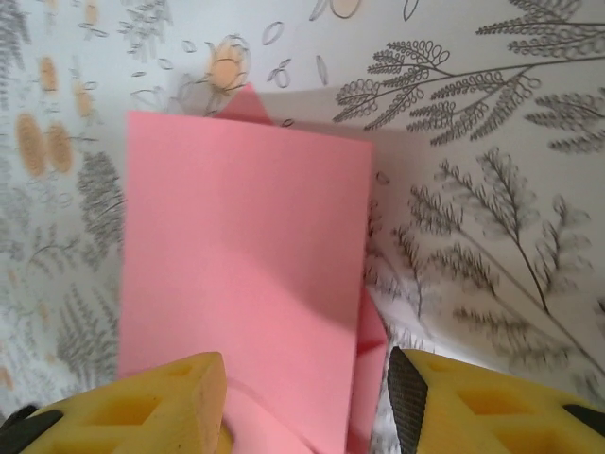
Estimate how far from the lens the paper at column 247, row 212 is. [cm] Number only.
13.1
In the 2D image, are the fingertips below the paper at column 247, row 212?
yes
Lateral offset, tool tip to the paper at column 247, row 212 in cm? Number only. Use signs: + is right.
-2.1
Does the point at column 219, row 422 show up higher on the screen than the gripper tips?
no
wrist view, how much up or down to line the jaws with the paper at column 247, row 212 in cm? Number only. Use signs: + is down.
-2.1
